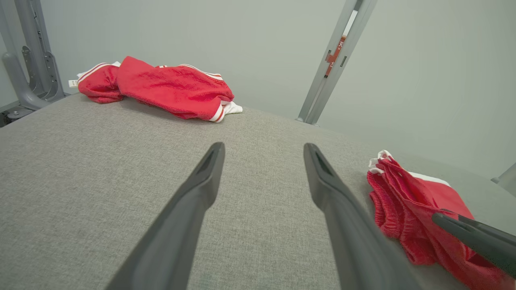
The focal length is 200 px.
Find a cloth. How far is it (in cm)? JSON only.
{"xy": [188, 91], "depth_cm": 35.8}
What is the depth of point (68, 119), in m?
0.272
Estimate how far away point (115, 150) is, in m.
0.242
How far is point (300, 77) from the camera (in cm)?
69.7
